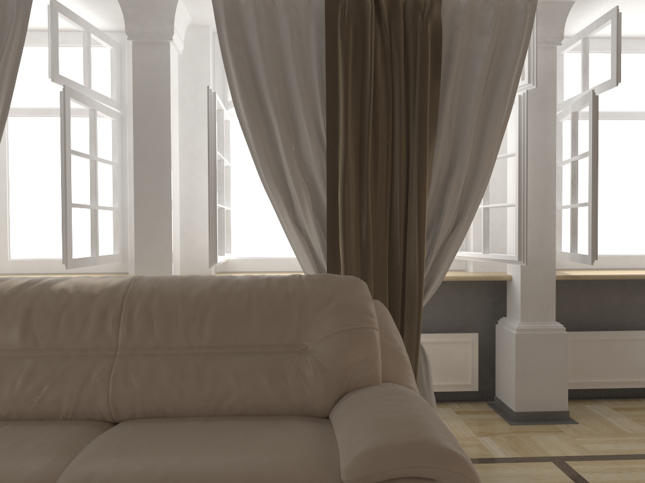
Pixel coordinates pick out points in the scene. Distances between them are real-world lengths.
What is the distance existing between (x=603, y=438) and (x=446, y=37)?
85.2 inches

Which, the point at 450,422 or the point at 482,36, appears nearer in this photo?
the point at 482,36

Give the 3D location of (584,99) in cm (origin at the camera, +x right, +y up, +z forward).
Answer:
(142, 77, 301)

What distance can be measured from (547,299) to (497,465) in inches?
40.5

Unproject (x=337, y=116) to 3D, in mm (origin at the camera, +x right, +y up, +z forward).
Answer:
(72, 587, 2622)

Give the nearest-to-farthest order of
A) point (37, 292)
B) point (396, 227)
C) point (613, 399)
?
1. point (37, 292)
2. point (396, 227)
3. point (613, 399)

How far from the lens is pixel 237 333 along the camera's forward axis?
1918mm

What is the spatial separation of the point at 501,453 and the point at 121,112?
288 centimetres

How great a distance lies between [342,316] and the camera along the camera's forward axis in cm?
194

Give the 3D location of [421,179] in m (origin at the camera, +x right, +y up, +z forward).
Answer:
(0.46, 0.29, 2.60)

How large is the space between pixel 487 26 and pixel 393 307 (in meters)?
1.44

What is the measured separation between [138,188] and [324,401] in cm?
173

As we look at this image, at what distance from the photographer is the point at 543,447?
273cm

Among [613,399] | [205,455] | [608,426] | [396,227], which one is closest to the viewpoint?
[205,455]

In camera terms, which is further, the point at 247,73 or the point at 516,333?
the point at 516,333

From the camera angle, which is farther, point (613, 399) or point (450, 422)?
point (613, 399)

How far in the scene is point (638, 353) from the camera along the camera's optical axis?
11.2 ft

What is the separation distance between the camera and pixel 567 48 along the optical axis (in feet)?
11.2

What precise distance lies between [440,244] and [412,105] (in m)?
0.68

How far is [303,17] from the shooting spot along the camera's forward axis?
105 inches

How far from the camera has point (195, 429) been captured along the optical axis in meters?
1.66

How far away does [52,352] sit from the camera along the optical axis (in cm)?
187

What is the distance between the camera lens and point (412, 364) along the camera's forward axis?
2.60 meters
